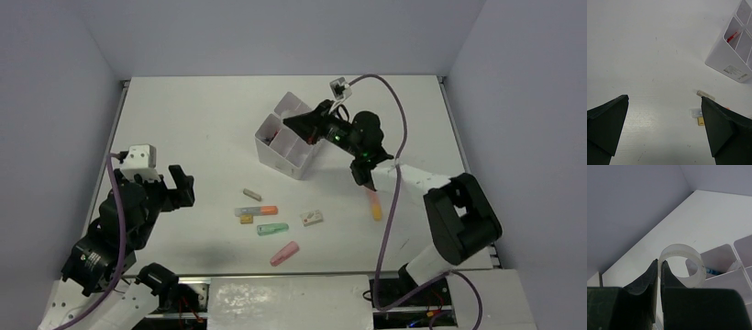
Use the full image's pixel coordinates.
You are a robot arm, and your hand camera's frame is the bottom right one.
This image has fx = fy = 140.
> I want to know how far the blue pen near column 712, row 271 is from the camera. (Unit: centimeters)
29.9
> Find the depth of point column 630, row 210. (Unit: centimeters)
68.4
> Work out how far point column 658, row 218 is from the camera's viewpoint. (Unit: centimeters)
77.3
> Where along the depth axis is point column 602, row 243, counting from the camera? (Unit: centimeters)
68.4
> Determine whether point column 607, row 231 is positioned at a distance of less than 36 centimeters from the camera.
No.
